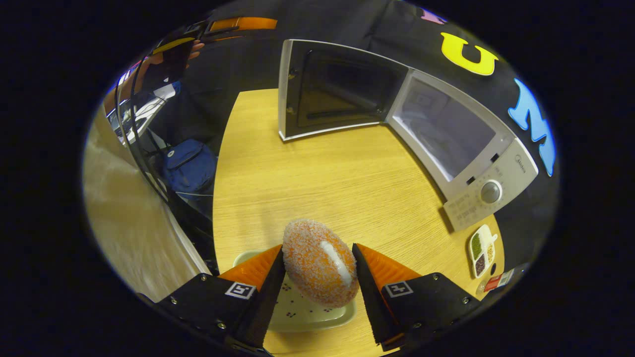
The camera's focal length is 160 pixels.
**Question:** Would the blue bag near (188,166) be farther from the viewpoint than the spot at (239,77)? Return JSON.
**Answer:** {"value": false}

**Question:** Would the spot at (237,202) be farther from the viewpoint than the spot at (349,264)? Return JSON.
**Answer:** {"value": true}

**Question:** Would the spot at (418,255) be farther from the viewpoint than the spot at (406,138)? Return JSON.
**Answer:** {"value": false}

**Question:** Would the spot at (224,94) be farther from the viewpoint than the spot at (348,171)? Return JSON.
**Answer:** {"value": true}

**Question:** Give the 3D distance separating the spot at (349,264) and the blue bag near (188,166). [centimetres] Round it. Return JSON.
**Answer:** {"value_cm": 89}

